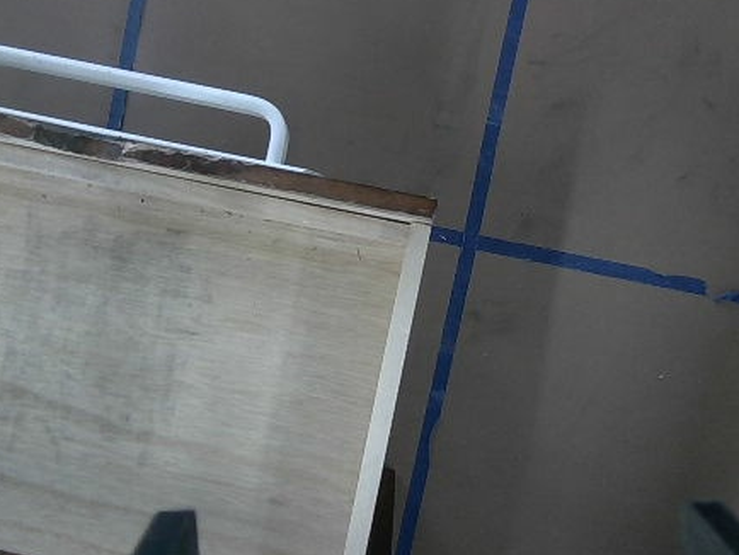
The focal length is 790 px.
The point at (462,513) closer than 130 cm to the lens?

yep

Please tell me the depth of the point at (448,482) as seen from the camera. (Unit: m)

0.529 m

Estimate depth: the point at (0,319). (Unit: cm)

40.3 cm

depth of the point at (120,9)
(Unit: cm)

50.8 cm

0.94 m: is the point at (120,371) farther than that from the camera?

nope

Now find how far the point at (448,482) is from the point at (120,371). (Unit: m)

0.237 m

